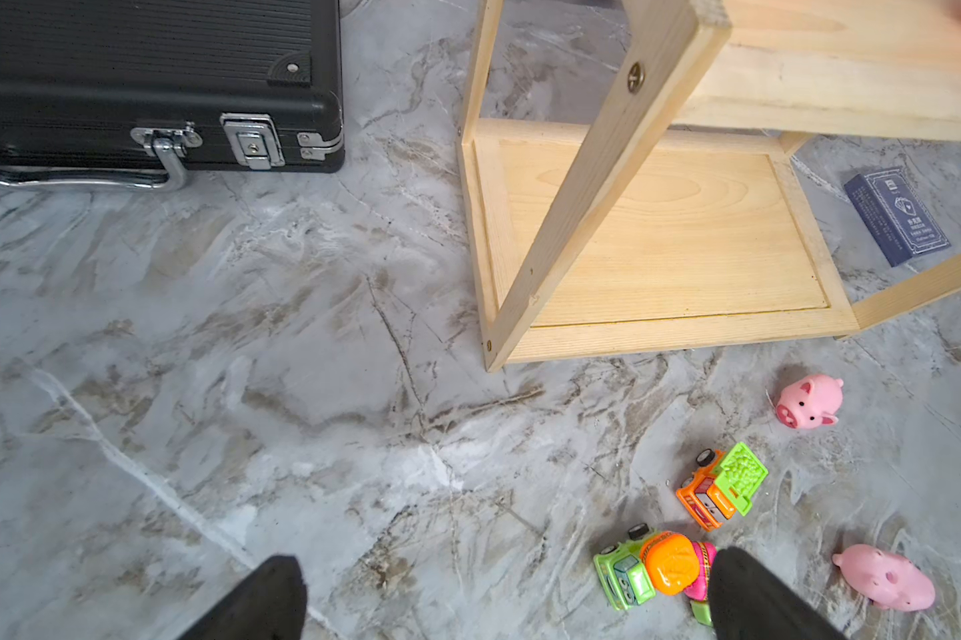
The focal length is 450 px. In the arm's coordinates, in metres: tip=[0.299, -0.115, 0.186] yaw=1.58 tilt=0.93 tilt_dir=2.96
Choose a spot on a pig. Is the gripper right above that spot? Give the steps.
Pig: pixel (884, 576)
Going straight down, the gripper lands at: (429, 553)
Error right in the picture: about 0.281 m
Error up in the picture: about -0.015 m
Picture right, in the arm's axes = (cos(yaw), sin(yaw)) = (cos(1.58), sin(1.58)) = (-0.009, 1.000)
Picture up, in the arm's axes = (-sin(yaw), cos(yaw)) = (-1.000, -0.009)
Move = error right * picture right + error up * picture up = 0.281 * (-0.009, 1.000) + (-0.015) * (-1.000, -0.009) = (0.012, 0.281) m
Target = tip + move = (0.299, -0.115) + (0.012, 0.281) = (0.311, 0.166) m
Distance to move = sqrt(0.012^2 + 0.281^2) = 0.281 m
Lined up (within 0.02 m)? 0.281 >= 0.02, so no
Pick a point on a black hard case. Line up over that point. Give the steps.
Black hard case: pixel (66, 24)
Going straight down, the gripper lands at: (429, 553)
Error right in the picture: about -0.222 m
Error up in the picture: about 0.250 m
Picture right, in the arm's axes = (cos(yaw), sin(yaw)) = (cos(1.58), sin(1.58)) = (-0.009, 1.000)
Picture up, in the arm's axes = (-sin(yaw), cos(yaw)) = (-1.000, -0.009)
Move = error right * picture right + error up * picture up = -0.222 * (-0.009, 1.000) + 0.250 * (-1.000, -0.009) = (-0.248, -0.224) m
Target = tip + move = (0.299, -0.115) + (-0.248, -0.224) = (0.051, -0.339) m
Distance to move = sqrt((-0.248)^2 + (-0.224)^2) = 0.334 m
Lined up before moving (within 0.02 m)? 0.334 >= 0.02, so no
